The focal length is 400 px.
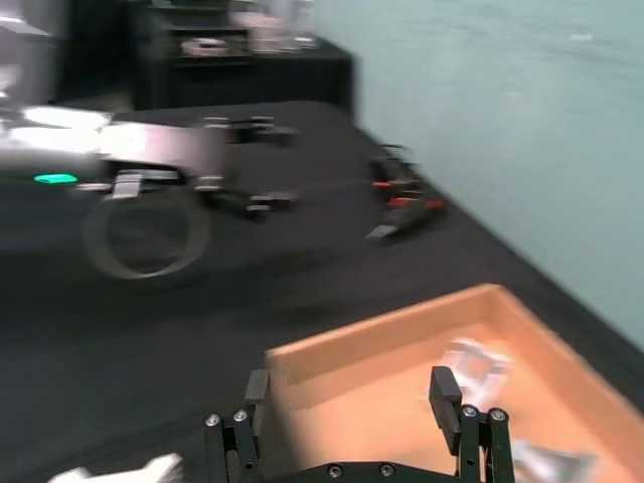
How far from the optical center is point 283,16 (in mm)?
1168

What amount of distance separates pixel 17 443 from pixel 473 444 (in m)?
0.269

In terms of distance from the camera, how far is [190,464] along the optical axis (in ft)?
0.789

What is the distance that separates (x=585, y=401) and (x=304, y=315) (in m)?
0.218

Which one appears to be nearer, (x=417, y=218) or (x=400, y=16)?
(x=417, y=218)

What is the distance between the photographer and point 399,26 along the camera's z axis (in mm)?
953

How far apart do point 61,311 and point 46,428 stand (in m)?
0.103

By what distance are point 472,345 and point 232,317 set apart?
19.0 centimetres

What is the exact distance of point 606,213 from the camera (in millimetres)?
599

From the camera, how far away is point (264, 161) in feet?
1.837

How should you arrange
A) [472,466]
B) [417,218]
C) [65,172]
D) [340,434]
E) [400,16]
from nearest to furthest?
[472,466]
[340,434]
[65,172]
[417,218]
[400,16]

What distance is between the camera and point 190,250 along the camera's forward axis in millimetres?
397

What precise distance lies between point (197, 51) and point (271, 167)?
0.582 metres

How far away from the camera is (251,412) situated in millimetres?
140

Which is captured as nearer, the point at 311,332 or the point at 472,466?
the point at 472,466

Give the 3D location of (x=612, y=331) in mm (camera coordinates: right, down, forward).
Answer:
(262, 80, 353)

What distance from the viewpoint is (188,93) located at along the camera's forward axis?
3.262 ft

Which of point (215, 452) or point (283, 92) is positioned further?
point (283, 92)

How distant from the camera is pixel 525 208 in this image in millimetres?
729

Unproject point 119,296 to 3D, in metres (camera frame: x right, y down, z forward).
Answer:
(-0.175, 0.047, 0.341)

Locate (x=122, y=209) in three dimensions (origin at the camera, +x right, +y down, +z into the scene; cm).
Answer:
(-22.2, -3.6, 43.9)

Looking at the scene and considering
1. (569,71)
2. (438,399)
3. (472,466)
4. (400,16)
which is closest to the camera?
(472,466)

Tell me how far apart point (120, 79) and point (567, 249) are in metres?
1.177
